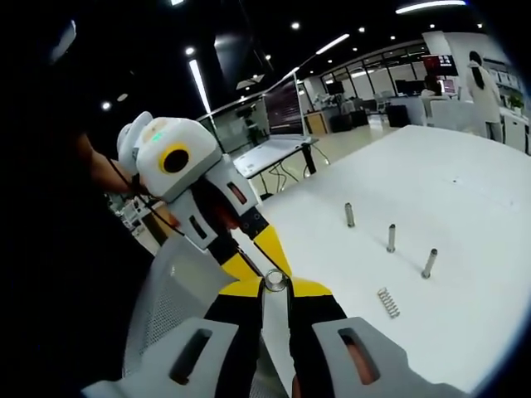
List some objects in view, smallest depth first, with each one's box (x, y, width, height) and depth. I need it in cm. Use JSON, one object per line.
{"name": "metal spring", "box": [377, 288, 23, 30], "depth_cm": 18.2}
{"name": "silver metal pin", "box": [387, 224, 9, 29], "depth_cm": 24.5}
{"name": "gray mesh chair", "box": [123, 235, 164, 163], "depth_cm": 25.1}
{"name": "silver metal pin", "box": [344, 202, 11, 25], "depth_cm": 32.7}
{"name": "white desk", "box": [233, 137, 85, 42], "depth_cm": 62.0}
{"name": "wooden cabinet", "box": [304, 111, 25, 26], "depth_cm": 472.2}

